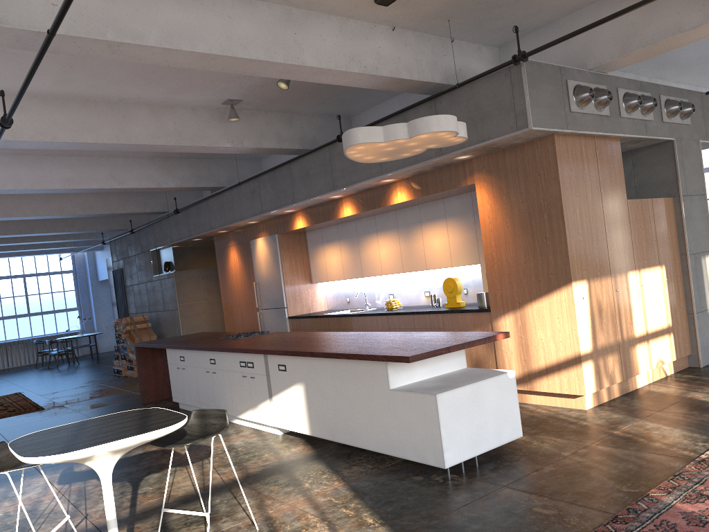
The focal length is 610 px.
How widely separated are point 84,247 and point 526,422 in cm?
1832

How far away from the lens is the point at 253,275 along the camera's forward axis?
1108 cm

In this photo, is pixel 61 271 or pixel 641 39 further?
pixel 61 271

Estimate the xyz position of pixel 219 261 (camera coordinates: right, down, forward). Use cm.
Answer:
(-319, -35, 1215)

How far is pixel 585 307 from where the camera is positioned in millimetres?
6033

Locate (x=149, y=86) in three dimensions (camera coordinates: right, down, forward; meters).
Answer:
(-2.57, -2.15, 6.82)

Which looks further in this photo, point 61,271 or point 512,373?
point 61,271

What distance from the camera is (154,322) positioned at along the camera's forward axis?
1409cm

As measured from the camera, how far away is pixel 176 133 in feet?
24.9

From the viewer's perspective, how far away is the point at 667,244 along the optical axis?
23.4ft

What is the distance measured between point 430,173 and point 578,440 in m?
3.55

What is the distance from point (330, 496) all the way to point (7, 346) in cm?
1927

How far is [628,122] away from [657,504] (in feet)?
14.2

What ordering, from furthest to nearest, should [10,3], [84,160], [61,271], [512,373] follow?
[61,271] → [84,160] → [512,373] → [10,3]

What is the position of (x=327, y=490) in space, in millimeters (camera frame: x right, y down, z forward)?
(-405, 1607, 4663)

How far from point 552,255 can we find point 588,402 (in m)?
1.49

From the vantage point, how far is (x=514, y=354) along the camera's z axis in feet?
21.6

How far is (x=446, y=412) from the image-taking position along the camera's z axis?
4540 millimetres

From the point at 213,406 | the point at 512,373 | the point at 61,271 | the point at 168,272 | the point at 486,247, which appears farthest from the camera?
the point at 61,271

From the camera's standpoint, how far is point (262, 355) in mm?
6554

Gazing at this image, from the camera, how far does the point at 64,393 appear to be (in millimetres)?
12110

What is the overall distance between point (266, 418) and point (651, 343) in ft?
14.1
